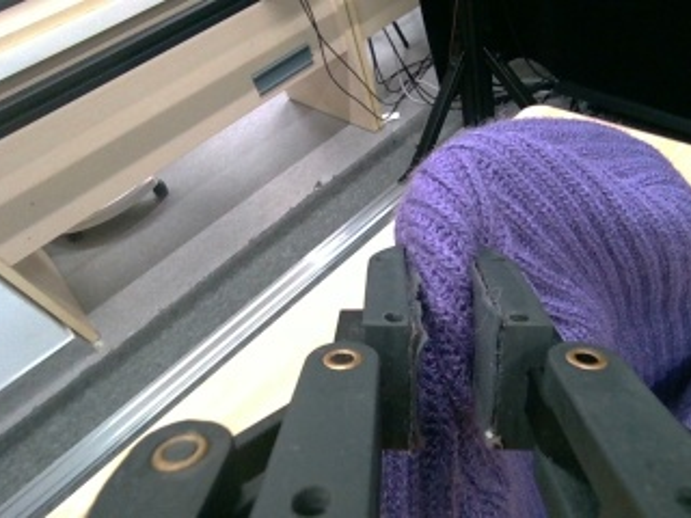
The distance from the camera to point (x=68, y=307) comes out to 133.6 centimeters.
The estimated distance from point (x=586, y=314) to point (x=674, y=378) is 8.1 centimeters.
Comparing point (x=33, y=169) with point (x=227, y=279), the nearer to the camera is point (x=33, y=169).
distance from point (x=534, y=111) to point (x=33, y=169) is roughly 109.5 centimeters
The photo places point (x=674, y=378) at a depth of 16.0 centimeters.
